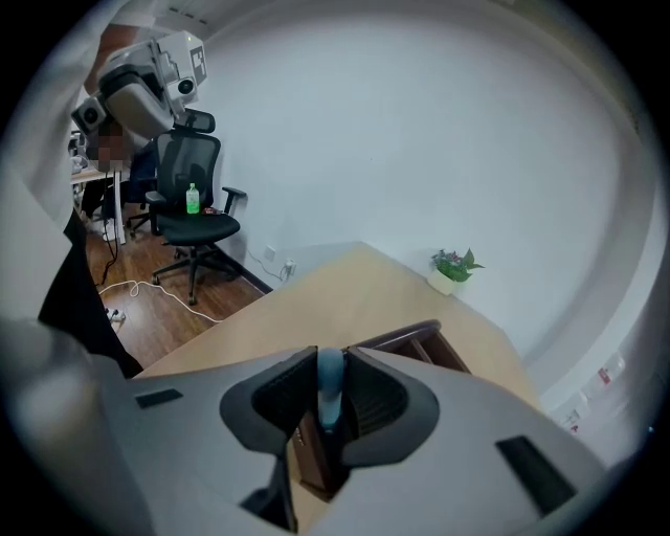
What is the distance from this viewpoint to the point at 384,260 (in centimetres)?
68.4

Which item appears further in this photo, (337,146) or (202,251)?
(202,251)

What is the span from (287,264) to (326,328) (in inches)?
33.21

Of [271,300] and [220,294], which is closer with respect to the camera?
[271,300]

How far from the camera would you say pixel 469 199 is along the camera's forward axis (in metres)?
0.533

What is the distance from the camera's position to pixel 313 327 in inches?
9.09

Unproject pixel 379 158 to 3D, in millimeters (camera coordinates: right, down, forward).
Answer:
(209, -511, 631)

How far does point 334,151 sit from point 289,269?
2.464 ft

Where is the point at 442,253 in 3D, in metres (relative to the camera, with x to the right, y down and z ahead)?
(0.483, -0.068, 0.626)

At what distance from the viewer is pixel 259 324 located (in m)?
0.197

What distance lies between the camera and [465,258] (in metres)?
0.540

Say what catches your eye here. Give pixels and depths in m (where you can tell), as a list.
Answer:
- utility knife (329, 389)
- small potted plant (452, 266): 0.568 m
- black office chair (197, 227): 0.756 m

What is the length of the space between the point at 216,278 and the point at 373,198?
1357 mm

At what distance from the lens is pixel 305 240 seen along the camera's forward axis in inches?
36.18

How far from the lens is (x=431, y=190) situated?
0.589m

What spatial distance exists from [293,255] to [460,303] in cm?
95.9

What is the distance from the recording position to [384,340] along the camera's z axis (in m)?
0.117

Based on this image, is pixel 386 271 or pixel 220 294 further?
pixel 220 294
